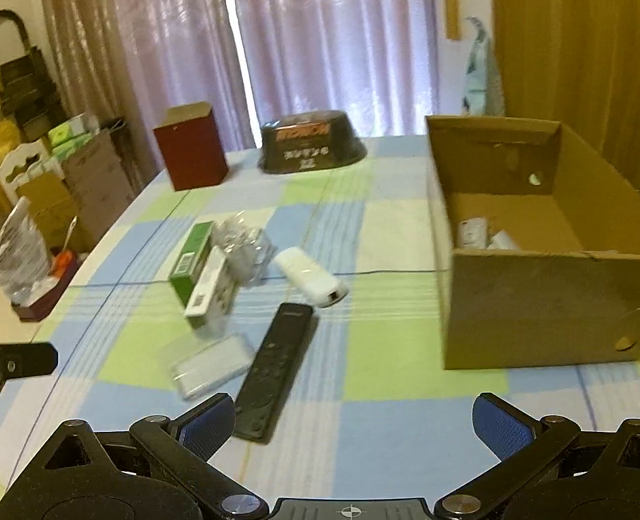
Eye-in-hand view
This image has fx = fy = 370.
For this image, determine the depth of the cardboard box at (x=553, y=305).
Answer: approx. 0.245 metres
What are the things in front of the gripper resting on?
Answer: They are on a table covered with a plaid cloth in blue, green and white.
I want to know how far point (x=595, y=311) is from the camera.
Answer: approx. 0.240 metres
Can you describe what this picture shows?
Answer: A black two-fingered gripper faces a table with a plaid cloth, holding a black remote control, some small boxes and packages, a white handheld object, a dark red box, a black bowl-shaped container and an open cardboard box, with curtains behind.
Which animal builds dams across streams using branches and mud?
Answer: The beaver
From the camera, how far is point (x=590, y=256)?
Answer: approx. 0.213 metres
